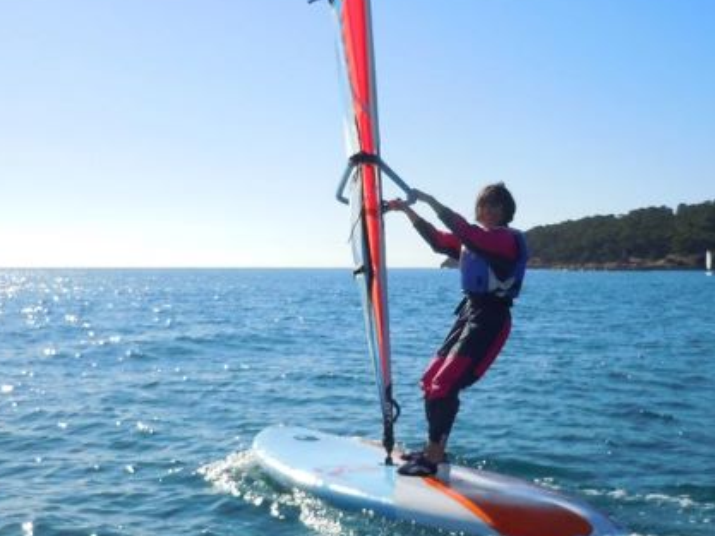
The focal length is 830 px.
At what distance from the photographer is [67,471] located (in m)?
7.89

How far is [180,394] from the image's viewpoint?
1253 cm

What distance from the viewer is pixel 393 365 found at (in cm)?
1591

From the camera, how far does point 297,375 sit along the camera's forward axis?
48.4 feet

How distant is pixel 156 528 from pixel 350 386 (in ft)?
24.5

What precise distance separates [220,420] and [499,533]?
5614 mm

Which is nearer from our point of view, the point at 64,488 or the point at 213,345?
the point at 64,488

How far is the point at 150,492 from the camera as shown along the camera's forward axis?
7.07 m

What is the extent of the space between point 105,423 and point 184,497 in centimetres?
380

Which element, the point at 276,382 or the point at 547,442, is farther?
the point at 276,382

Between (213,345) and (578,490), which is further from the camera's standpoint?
(213,345)

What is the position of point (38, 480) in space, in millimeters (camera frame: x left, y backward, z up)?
(2781, -7587, -1865)

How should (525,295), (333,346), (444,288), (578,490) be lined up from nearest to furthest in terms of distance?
(578,490), (333,346), (525,295), (444,288)

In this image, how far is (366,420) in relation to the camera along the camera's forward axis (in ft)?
34.1

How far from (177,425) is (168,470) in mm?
2275

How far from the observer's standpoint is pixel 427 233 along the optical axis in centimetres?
612

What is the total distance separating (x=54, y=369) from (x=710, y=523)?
1308 centimetres

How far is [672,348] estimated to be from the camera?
699 inches

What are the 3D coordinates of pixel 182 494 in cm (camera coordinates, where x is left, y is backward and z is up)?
(142, -697, -185)

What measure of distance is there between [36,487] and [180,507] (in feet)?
5.13

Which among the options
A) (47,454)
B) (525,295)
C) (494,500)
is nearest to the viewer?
(494,500)

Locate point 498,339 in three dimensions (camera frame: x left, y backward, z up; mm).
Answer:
(-1039, -6027, -532)

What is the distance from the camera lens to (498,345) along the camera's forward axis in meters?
6.12
